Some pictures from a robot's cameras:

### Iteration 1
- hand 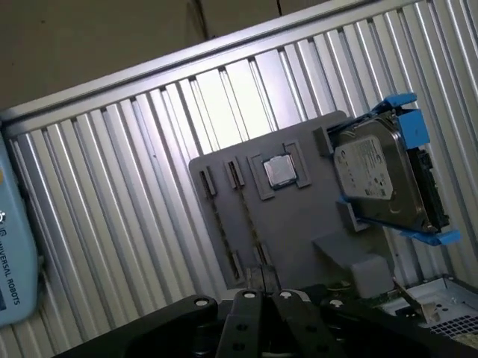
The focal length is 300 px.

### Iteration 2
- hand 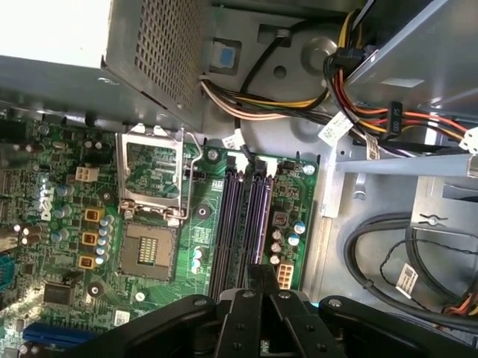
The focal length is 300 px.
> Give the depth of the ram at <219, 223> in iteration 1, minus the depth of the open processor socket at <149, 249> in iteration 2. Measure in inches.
5.4
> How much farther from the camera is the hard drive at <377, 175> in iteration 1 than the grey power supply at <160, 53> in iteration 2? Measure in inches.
5.7
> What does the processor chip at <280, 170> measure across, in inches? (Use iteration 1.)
1.3
